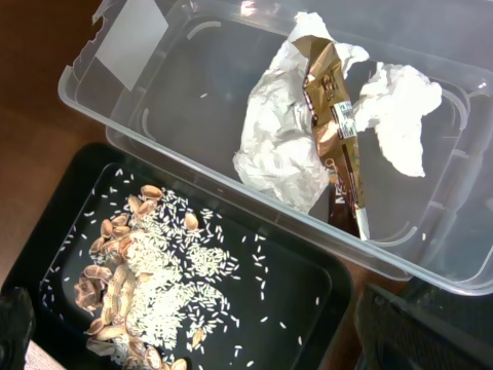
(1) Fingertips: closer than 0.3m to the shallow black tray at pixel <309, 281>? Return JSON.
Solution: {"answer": true}
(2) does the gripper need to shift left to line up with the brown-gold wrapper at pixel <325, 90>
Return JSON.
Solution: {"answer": false}
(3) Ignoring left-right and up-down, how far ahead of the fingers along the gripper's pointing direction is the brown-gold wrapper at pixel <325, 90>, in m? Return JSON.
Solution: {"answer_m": 0.206}
